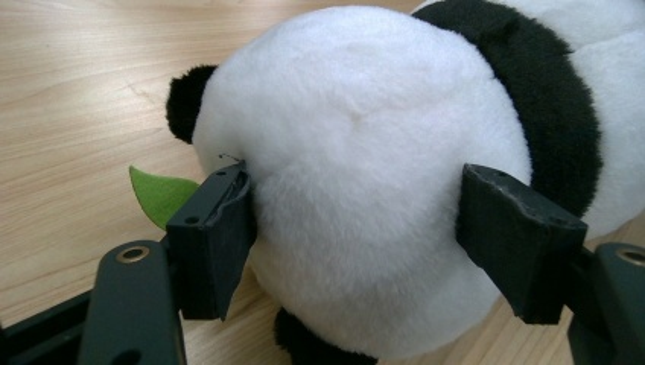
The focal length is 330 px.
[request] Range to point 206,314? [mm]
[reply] 71 mm
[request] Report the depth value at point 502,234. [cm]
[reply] 7.4 cm
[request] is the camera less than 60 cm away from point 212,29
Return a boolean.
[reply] true
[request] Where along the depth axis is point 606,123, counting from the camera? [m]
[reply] 0.115 m
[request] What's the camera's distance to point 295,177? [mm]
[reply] 89 mm
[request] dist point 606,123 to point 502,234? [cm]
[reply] 7.9 cm
